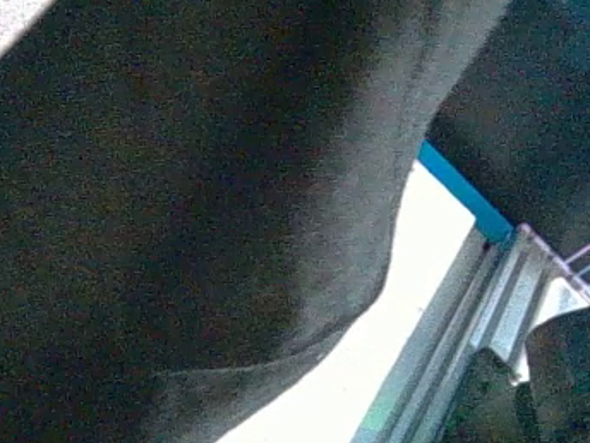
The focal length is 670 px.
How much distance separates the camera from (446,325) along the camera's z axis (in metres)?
0.55

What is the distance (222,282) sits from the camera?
12.7 centimetres

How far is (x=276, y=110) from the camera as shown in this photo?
0.380 feet

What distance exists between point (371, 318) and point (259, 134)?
39.6cm

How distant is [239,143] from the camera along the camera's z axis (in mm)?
120

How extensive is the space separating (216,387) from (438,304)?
1.450ft

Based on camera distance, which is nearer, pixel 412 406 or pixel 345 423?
pixel 345 423

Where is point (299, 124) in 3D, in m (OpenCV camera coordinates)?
(0.001, -0.016, 0.114)

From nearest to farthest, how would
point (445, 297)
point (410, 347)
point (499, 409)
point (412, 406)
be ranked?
point (499, 409)
point (412, 406)
point (410, 347)
point (445, 297)

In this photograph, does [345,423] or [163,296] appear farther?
[345,423]

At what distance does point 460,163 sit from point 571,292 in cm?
17.5

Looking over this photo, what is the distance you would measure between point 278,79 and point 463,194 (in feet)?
2.04

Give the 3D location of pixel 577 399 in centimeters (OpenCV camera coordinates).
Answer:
(15.5, 9.8, 36.6)

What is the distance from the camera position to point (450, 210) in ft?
2.15

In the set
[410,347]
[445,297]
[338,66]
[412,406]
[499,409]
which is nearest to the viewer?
[338,66]

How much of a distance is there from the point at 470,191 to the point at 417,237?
15.3cm

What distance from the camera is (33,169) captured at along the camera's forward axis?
0.12 metres

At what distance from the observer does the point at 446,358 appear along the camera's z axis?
1.708ft

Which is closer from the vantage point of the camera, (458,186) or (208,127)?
(208,127)

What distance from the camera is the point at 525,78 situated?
0.66 metres

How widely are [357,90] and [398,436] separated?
1.240 ft

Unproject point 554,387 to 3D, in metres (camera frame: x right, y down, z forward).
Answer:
(0.148, 0.095, 0.380)

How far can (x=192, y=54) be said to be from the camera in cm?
11.2
